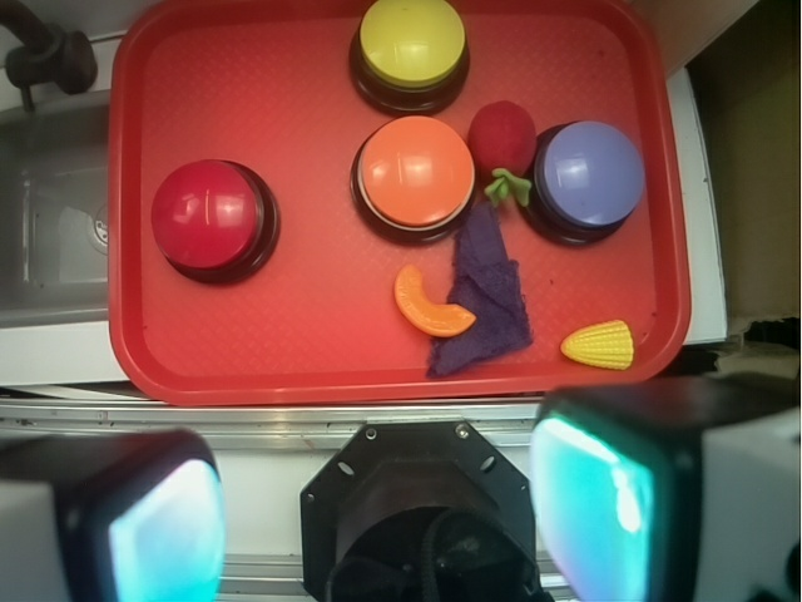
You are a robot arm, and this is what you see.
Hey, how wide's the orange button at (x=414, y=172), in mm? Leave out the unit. 76
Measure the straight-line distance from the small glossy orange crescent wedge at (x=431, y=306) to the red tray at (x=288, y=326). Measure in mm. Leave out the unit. 101
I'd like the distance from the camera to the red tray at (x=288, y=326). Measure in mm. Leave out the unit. 293
